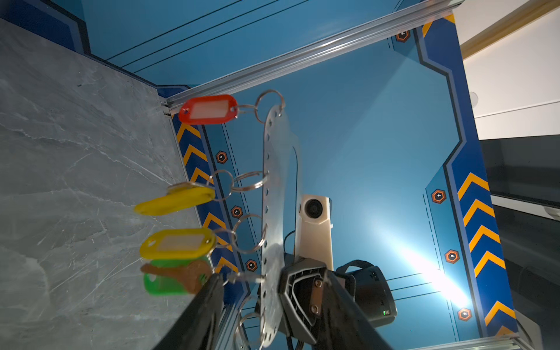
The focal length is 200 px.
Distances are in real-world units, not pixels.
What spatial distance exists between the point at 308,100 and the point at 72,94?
1.910 feet

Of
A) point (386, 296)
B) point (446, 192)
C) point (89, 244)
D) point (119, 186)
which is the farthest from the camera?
point (446, 192)

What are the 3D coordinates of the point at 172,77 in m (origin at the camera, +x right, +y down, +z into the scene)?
(-0.298, -0.261, 0.585)

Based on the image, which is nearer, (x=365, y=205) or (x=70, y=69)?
(x=70, y=69)

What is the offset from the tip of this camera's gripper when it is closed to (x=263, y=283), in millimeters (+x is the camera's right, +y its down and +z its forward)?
(-5, 15, 29)

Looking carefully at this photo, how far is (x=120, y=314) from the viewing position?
0.35 metres

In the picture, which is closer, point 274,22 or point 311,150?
point 274,22

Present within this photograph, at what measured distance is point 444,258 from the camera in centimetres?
65.8

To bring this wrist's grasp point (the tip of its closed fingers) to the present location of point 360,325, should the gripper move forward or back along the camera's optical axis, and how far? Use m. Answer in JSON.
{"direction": "back", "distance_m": 0.029}

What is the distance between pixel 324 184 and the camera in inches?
26.94

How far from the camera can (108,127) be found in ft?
1.37

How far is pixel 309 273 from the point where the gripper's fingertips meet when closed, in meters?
0.10

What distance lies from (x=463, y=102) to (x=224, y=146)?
78.5 centimetres

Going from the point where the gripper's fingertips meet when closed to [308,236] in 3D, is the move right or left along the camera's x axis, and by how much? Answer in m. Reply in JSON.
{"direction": "right", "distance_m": 0.044}

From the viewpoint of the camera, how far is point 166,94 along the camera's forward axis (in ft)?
2.17

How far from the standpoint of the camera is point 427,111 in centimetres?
62.1

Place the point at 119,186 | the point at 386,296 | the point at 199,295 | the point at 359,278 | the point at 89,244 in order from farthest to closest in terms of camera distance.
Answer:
the point at 119,186
the point at 89,244
the point at 359,278
the point at 386,296
the point at 199,295

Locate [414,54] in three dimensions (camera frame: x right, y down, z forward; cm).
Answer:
(44.2, -33.9, 61.0)

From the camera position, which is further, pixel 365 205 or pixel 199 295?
pixel 365 205

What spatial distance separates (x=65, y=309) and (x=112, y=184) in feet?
0.65

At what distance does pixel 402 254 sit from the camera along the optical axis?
26.50 inches

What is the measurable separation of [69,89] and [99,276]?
0.32 meters

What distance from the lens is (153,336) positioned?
400 mm

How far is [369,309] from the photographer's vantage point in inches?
9.49

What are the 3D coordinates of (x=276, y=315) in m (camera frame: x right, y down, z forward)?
(0.003, 0.101, 0.146)

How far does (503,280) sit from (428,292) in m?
0.23

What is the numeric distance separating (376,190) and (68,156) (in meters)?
0.78
